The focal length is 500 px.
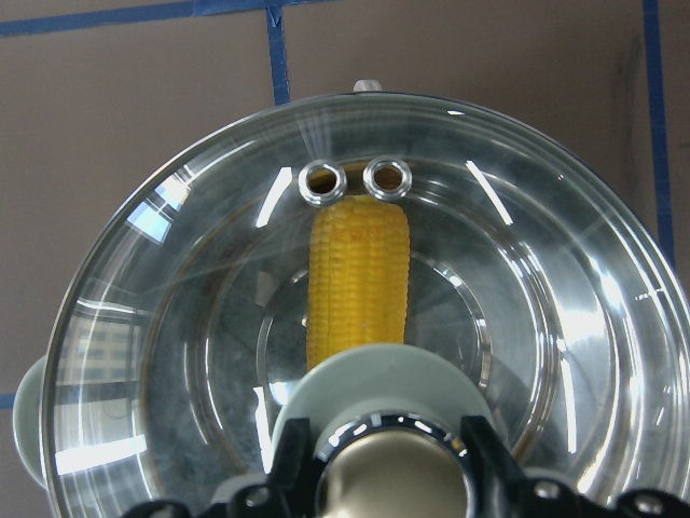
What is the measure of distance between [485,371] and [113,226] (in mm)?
207

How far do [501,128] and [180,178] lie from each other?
4.60 inches

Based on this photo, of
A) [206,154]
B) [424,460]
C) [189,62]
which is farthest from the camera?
[189,62]

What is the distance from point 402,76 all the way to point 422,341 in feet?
0.547

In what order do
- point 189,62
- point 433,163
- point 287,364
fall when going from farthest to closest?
point 189,62
point 287,364
point 433,163

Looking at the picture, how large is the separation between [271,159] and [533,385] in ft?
0.589

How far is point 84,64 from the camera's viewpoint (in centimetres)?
31.3

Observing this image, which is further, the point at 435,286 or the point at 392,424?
the point at 435,286

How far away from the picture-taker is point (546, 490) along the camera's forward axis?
10.8 centimetres

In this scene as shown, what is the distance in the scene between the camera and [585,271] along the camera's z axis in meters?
0.202

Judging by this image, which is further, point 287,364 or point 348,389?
point 287,364

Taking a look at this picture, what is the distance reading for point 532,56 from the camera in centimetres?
31.7

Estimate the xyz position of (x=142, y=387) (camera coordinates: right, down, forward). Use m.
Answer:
(-0.087, 0.055, 0.207)

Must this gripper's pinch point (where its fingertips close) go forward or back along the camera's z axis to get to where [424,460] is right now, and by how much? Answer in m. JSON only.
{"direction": "back", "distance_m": 0.037}

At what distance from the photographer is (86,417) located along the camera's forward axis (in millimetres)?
189

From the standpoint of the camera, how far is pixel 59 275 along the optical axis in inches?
12.62

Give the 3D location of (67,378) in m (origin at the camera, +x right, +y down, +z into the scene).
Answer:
(-0.104, 0.045, 0.181)

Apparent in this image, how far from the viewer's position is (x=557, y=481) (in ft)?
0.369

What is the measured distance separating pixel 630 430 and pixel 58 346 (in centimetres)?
22.3

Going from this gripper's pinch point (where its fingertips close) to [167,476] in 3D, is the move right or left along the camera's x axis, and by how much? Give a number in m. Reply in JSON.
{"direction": "left", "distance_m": 0.089}

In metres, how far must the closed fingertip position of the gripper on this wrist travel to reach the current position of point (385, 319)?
0.079

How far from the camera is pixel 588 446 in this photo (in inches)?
8.59

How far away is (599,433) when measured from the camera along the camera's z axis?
215 mm

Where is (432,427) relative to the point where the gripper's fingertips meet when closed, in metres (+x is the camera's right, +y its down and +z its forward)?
(0.010, -0.016, -0.033)

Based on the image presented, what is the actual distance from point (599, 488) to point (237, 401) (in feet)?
0.569

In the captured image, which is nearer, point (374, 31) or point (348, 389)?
point (348, 389)

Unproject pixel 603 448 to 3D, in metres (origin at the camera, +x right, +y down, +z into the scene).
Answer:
(0.107, 0.082, 0.211)
